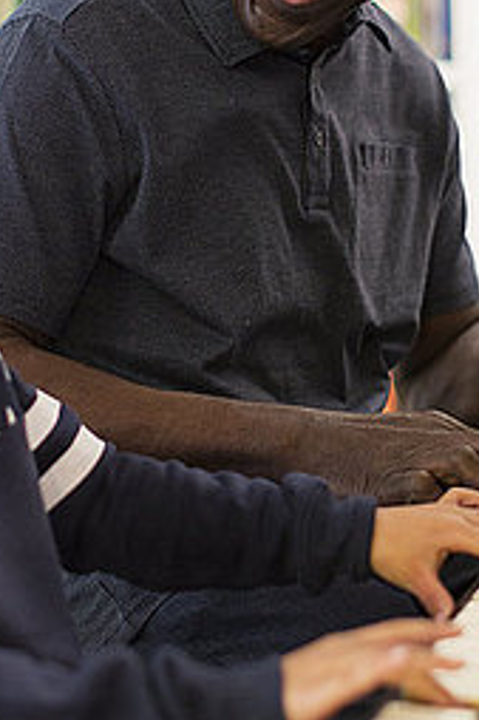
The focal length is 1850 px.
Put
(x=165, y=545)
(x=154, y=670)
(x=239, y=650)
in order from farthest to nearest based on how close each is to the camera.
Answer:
(x=239, y=650)
(x=165, y=545)
(x=154, y=670)

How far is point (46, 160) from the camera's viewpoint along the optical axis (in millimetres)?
1551

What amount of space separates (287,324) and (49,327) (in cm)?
23

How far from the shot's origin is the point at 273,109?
166cm

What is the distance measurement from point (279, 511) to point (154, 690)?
0.36 metres

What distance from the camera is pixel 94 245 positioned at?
62.5 inches

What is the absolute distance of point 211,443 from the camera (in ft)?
4.99

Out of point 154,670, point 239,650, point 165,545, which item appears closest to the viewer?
point 154,670

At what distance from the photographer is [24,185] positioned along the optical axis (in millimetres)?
1538

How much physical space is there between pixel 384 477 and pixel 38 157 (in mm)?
400

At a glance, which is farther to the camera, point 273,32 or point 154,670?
point 273,32

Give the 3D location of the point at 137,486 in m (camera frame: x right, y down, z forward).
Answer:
(-0.07, 0.09, 1.33)

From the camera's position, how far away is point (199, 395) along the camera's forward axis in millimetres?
1579

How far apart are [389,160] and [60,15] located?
0.37 m

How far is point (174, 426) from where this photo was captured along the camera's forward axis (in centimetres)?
153

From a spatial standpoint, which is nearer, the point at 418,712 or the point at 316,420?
the point at 418,712

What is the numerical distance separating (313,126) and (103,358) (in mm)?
284

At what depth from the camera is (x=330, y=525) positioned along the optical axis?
129 cm

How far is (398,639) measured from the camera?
1041mm

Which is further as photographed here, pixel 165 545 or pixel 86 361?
pixel 86 361

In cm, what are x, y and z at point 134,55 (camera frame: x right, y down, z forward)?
(-9, -27, 160)

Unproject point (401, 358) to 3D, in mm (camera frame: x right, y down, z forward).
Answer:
(161, -2, 1843)

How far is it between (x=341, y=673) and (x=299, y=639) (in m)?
0.62
